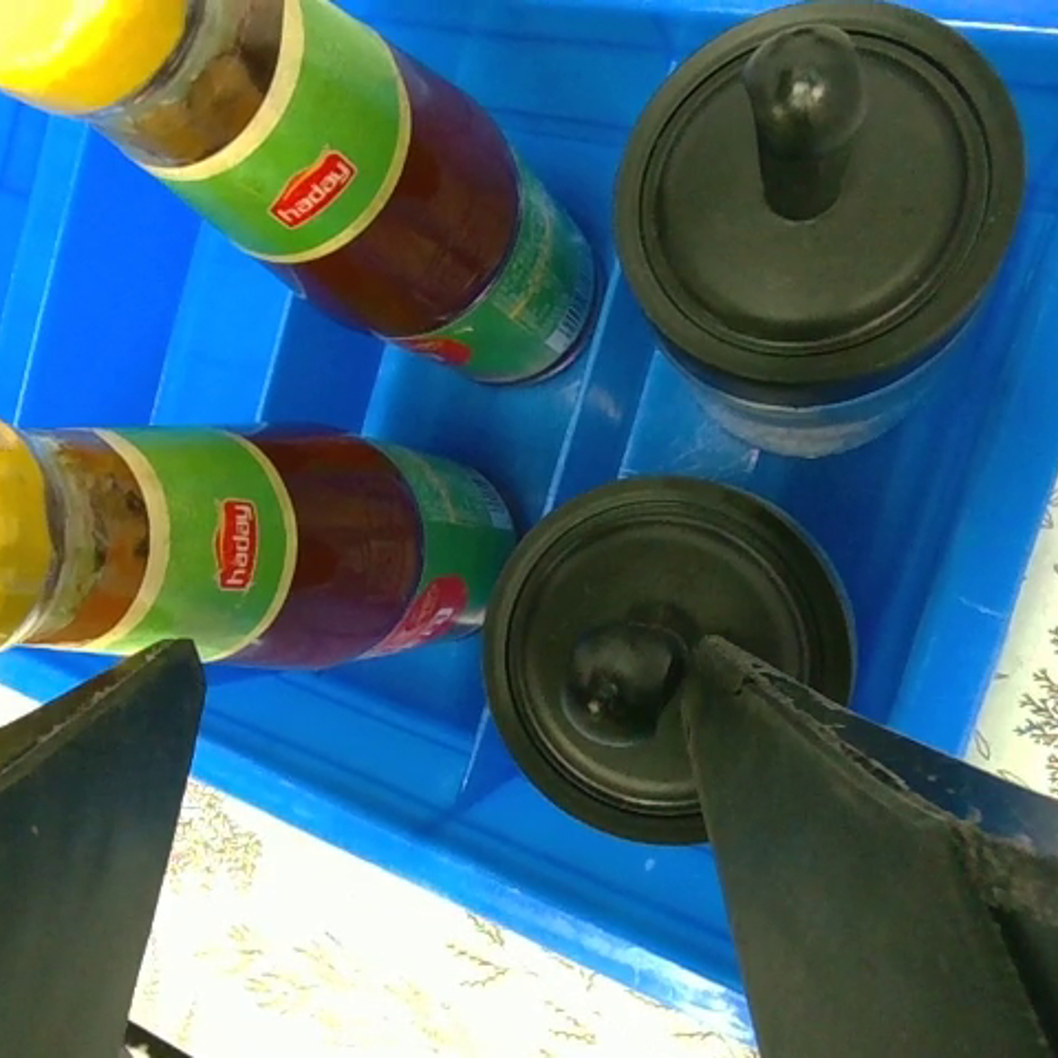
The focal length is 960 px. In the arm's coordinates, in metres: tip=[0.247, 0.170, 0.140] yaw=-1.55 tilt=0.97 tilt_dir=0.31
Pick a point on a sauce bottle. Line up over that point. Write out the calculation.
Sauce bottle: pixel (340, 159)
Spot straight below the gripper: (482, 648)
Offset right in the picture ≈ -0.010 m
Offset up in the picture ≈ 0.076 m
Picture right, in the arm's axes = (cos(yaw), sin(yaw)) = (cos(-1.55), sin(-1.55)) = (0.021, -1.000)
Picture up, in the arm's axes = (-sin(yaw), cos(yaw)) = (1.000, 0.021)
Move = offset right × picture right + offset up × picture up = -0.010 × (0.021, -1.000) + 0.076 × (1.000, 0.021) = (0.076, 0.012) m
Target = tip + move = (0.247, 0.170) + (0.076, 0.012) = (0.323, 0.182) m
Distance to move = √(0.076² + 0.012²) = 0.077 m
Lined up before moving (within 0.02 m)? 0.077 ≥ 0.02, so no
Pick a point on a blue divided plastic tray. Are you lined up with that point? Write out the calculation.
Blue divided plastic tray: pixel (3, 281)
Spot straight below the gripper: (482, 648)
Offset right in the picture ≈ -0.229 m
Offset up in the picture ≈ 0.125 m
Picture right, in the arm's axes = (cos(yaw), sin(yaw)) = (cos(-1.55), sin(-1.55)) = (0.021, -1.000)
Picture up, in the arm's axes = (-sin(yaw), cos(yaw)) = (1.000, 0.021)
Move = offset right × picture right + offset up × picture up = -0.229 × (0.021, -1.000) + 0.125 × (1.000, 0.021) = (0.120, 0.232) m
Target = tip + move = (0.247, 0.170) + (0.120, 0.232) = (0.367, 0.402) m
Distance to move = √(0.120² + 0.232²) = 0.261 m
Lined up (within 0.02 m)? 0.261 ≥ 0.02, so no
